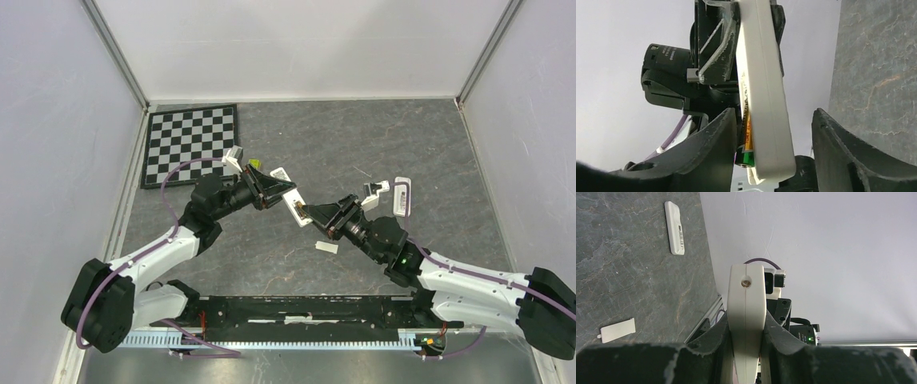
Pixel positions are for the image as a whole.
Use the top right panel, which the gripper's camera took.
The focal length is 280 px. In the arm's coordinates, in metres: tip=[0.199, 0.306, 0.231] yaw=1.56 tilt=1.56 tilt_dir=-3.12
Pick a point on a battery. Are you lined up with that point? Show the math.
Battery: pixel (746, 149)
Where the gripper would land if lowered straight down: (774, 113)
Error right in the picture ≈ -0.001 m
Error up in the picture ≈ -0.021 m
Picture right, in the arm's axes = (cos(yaw), sin(yaw)) = (cos(1.56), sin(1.56)) = (0.011, 1.000)
Picture up, in the arm's axes = (-sin(yaw), cos(yaw)) = (-1.000, 0.011)
Move = error right · picture right + error up · picture up = -0.001 · (0.011, 1.000) + (-0.021) · (-1.000, 0.011) = (0.021, -0.001) m
Goal = tip + move = (0.199, 0.306) + (0.021, -0.001) = (0.220, 0.305) m
Length of the move = √(0.021² + (-0.001)²) = 0.021 m
Lined up (within 0.02 m)? 0.021 ≥ 0.02, so no
